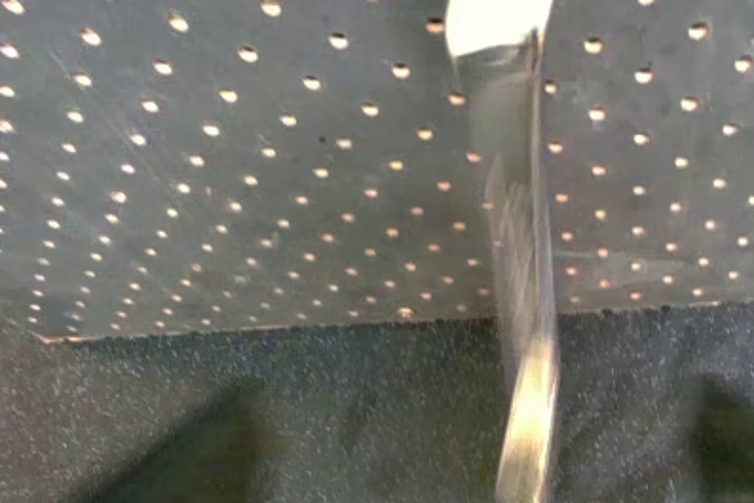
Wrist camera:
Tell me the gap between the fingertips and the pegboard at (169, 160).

About 15.0cm.

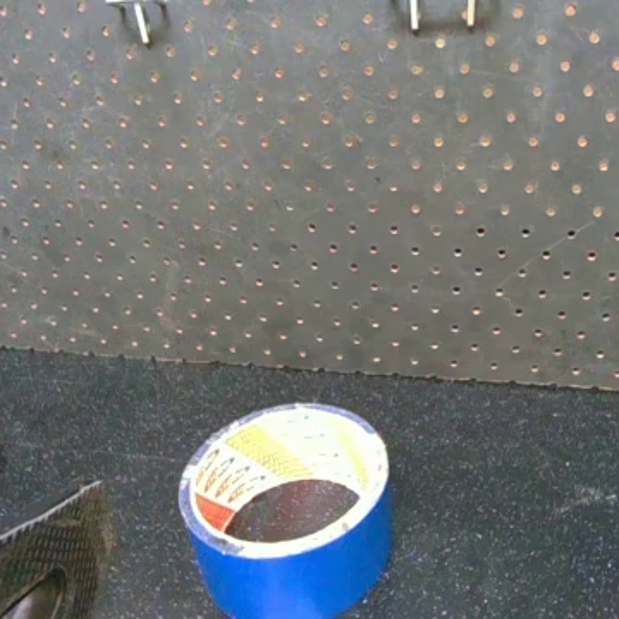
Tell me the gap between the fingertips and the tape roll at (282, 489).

About 21.8cm.

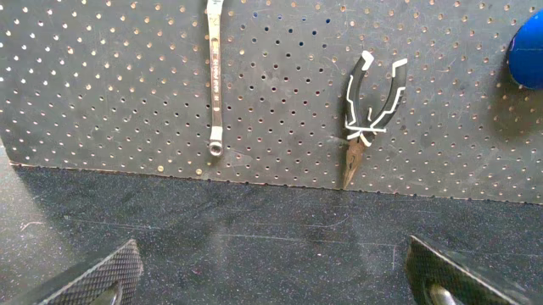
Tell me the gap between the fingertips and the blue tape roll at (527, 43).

About 36.6cm.

